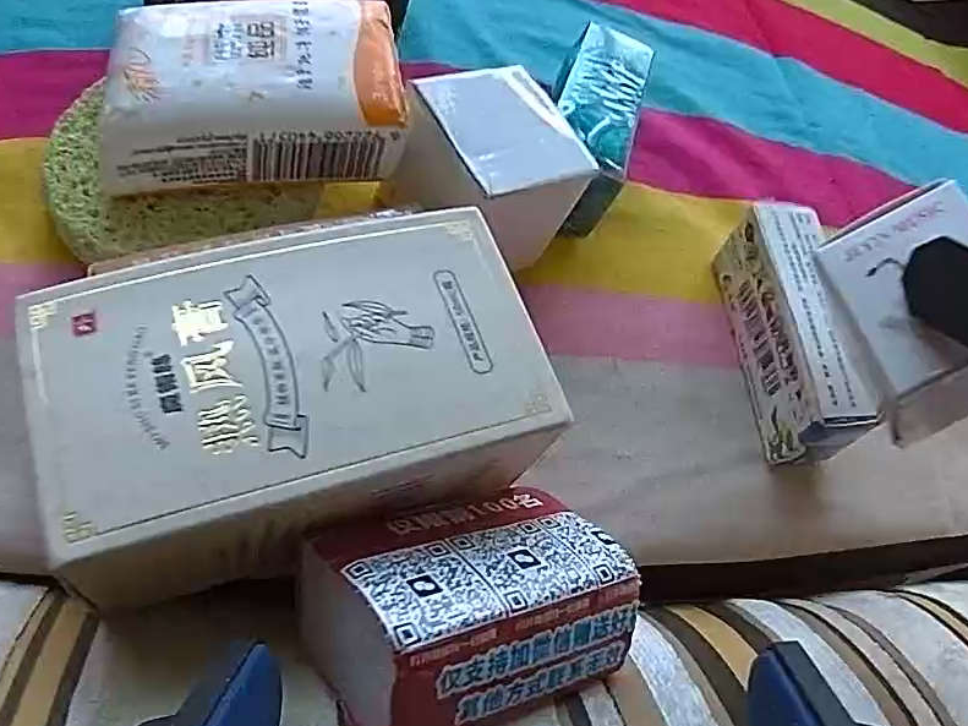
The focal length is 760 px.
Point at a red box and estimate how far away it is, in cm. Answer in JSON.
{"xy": [446, 617], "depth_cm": 12.2}
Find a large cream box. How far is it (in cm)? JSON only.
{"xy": [220, 402], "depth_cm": 11.8}
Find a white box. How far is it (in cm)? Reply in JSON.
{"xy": [493, 142], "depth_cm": 16.7}
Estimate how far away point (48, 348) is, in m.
0.111
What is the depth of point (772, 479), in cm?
21.6
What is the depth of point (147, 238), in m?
0.162
